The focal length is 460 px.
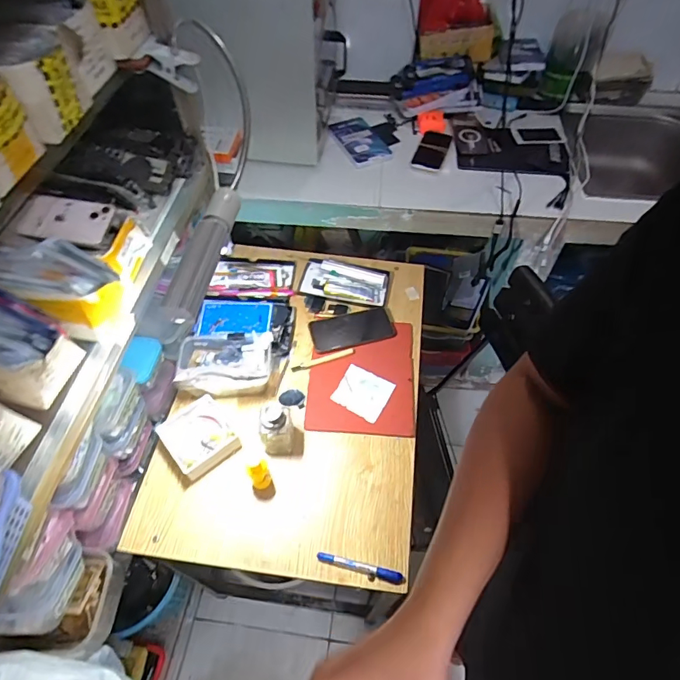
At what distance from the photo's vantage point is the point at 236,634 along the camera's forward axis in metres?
1.260

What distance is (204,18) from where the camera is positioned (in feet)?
2.703

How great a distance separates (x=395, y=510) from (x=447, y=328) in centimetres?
68.3

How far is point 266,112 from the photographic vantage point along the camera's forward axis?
3.204 ft

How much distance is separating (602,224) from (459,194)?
307mm

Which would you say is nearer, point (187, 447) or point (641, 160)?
point (187, 447)

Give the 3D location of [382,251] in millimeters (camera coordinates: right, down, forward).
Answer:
(144, -295, 1523)

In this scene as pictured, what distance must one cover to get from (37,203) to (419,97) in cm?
83.2

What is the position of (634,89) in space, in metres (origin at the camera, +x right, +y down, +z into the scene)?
(0.683, -0.581, 1.040)

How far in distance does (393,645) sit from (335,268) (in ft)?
2.555

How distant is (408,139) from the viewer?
108.3cm

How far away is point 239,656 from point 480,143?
142.6 centimetres

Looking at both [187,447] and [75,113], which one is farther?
[187,447]

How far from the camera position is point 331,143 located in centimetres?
106.4

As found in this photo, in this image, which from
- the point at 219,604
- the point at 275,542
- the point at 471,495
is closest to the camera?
the point at 471,495

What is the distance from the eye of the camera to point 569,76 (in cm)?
104.2

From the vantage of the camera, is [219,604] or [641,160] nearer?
[641,160]

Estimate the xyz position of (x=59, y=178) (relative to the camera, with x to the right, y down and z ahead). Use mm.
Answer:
(-418, -242, 694)

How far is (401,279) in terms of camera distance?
1003 mm

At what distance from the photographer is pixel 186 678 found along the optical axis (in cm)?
121.0

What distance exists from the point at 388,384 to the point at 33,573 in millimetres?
618

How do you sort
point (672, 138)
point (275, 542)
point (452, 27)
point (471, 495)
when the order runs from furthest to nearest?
1. point (672, 138)
2. point (452, 27)
3. point (275, 542)
4. point (471, 495)

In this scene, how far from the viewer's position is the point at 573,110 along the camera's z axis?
3.494 ft
